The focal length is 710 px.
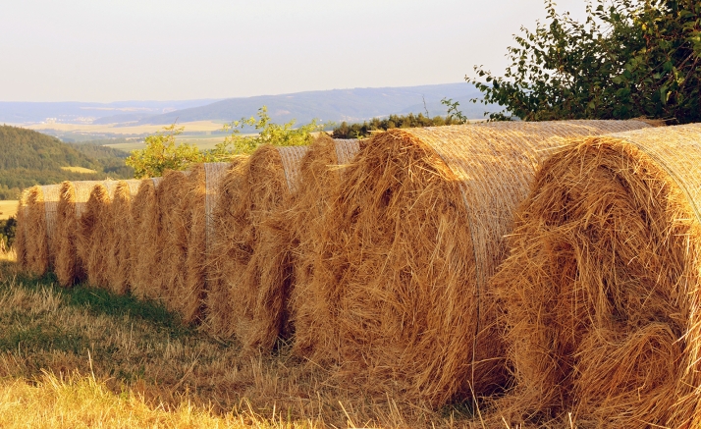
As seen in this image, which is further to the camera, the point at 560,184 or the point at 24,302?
the point at 24,302

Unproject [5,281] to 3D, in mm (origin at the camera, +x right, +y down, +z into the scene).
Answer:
(-6820, 1319, 13969)

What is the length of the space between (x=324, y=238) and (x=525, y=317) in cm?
236

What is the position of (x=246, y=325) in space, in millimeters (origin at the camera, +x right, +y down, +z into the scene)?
(-1171, 1254, 7992)

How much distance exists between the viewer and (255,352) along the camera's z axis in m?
7.52

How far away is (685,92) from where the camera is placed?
8.16 meters

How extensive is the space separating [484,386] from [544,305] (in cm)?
95

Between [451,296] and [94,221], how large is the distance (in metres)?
10.2

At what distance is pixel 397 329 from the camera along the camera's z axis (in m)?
5.72

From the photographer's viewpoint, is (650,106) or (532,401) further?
(650,106)

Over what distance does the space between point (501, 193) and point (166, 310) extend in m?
6.58

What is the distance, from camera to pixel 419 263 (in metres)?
5.48

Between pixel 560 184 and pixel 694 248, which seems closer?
pixel 694 248

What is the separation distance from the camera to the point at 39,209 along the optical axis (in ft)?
50.5

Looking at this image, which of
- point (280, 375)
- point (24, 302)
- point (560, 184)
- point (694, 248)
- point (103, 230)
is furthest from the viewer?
point (103, 230)

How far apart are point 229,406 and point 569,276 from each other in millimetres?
2738

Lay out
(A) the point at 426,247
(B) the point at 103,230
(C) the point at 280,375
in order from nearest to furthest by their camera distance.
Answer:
(A) the point at 426,247
(C) the point at 280,375
(B) the point at 103,230

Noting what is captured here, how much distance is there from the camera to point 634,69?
8.39m

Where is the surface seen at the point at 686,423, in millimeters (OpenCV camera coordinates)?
(1714, 1066, 3604)

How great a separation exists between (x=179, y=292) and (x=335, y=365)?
4261 millimetres

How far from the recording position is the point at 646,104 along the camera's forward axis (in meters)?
8.33

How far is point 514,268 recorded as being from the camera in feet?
15.2

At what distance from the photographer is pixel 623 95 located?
328 inches
